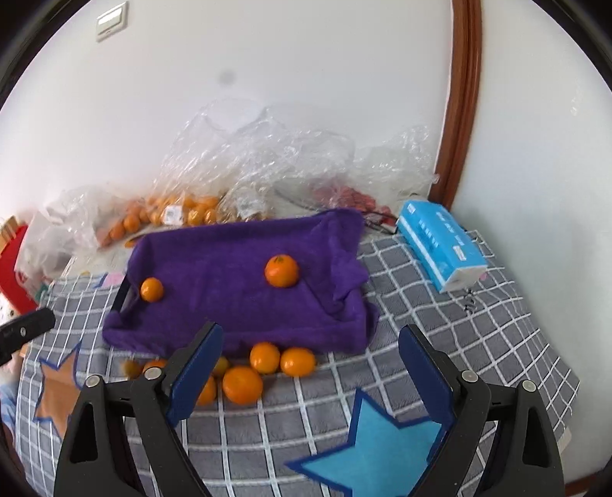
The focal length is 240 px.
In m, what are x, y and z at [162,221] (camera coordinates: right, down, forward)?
(-0.295, -0.060, 0.424)

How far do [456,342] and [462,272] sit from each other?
96mm

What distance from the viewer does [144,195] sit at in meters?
0.47

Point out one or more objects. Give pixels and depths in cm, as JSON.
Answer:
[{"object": "blue tissue pack", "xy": [440, 245], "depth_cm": 29.4}, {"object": "grey checked cloth", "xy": [440, 318], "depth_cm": 26.3}, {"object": "purple towel", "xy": [237, 276], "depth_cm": 32.6}]

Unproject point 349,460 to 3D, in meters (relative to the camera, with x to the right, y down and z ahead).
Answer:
(0.039, 0.192, 0.150)

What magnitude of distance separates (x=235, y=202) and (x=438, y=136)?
0.51 m

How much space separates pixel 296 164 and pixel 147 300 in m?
0.30

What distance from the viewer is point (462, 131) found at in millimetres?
434

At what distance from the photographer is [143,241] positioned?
339mm

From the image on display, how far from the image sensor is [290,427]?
180 millimetres

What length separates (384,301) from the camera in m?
0.30

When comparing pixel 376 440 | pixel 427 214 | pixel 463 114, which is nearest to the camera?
pixel 376 440

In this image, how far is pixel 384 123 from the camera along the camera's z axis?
0.46 metres

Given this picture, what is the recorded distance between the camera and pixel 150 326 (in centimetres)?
25.4

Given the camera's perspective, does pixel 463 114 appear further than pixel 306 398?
Yes

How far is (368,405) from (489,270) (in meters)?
0.34

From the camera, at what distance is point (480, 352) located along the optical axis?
0.724 ft

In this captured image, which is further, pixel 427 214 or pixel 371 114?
pixel 371 114
